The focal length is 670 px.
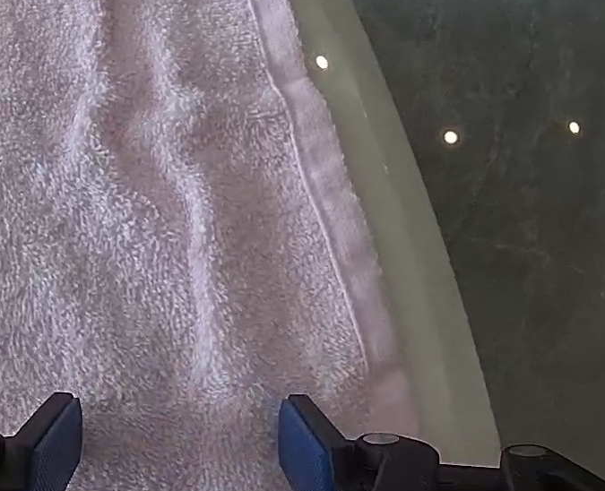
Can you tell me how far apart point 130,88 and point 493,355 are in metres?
0.540

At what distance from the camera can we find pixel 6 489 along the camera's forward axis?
8.4cm

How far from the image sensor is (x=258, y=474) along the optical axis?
0.534 feet

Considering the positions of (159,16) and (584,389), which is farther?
(584,389)

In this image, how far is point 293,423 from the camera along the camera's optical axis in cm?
12.2

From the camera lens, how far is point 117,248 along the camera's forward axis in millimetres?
177

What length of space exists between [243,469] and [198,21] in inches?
5.62

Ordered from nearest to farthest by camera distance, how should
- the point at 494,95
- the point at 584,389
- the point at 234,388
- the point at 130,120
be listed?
1. the point at 234,388
2. the point at 130,120
3. the point at 584,389
4. the point at 494,95

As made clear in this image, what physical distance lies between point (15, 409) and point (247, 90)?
11.7 centimetres

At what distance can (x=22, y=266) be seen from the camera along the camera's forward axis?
169 mm

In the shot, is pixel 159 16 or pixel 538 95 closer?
pixel 159 16

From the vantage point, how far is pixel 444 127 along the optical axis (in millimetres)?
736

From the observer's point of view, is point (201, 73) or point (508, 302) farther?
point (508, 302)

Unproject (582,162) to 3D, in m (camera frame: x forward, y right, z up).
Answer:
(0.767, 0.345, 0.099)

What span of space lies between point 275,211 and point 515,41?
2.404 feet

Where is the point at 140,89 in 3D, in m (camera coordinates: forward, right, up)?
(0.198, -0.049, 0.048)

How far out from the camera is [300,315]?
7.15 inches

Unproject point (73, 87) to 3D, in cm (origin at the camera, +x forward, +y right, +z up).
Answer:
(19.3, -6.9, 4.9)

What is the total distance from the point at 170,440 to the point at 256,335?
1.40 inches

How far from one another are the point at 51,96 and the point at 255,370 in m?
0.102

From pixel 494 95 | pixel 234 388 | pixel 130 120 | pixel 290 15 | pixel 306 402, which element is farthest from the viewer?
pixel 494 95

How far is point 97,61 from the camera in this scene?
195 mm

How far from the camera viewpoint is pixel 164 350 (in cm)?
17.0
